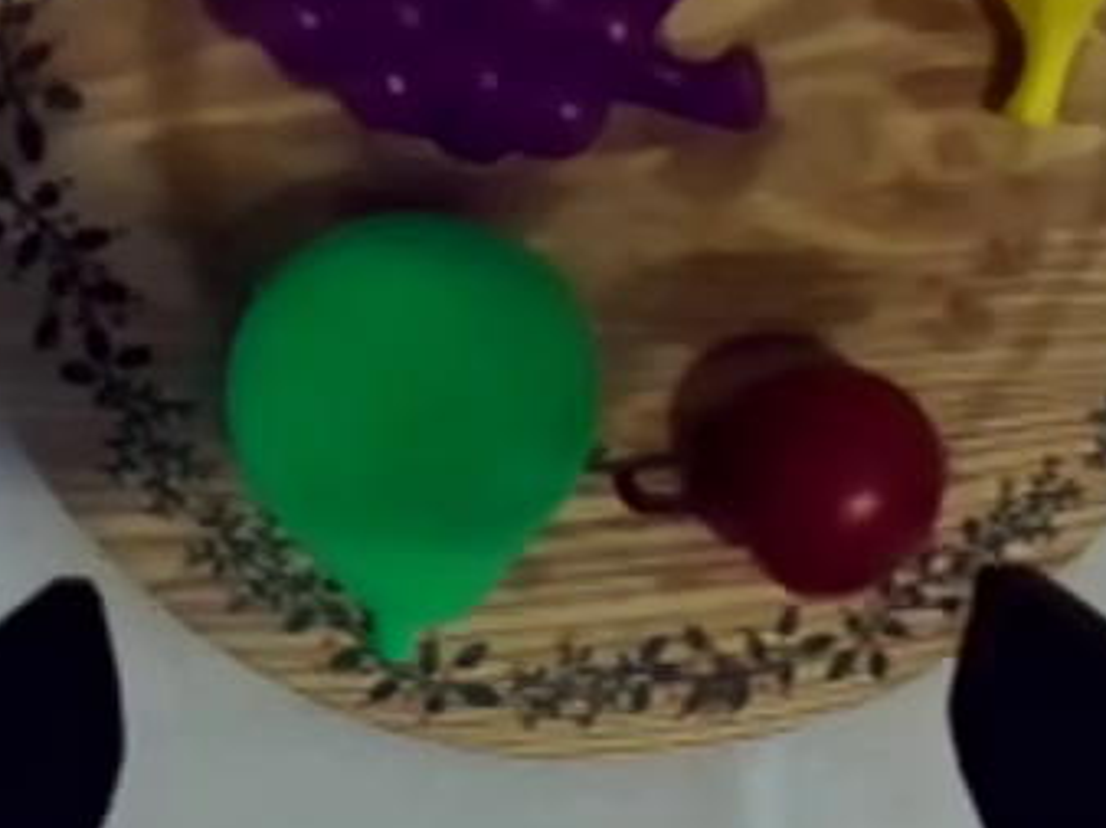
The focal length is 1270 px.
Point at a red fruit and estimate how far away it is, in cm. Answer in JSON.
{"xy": [829, 469], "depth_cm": 26.1}
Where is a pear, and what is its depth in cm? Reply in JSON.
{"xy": [404, 407], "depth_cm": 22.8}
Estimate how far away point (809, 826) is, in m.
0.34
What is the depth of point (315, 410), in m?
0.23
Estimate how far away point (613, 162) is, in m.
0.27
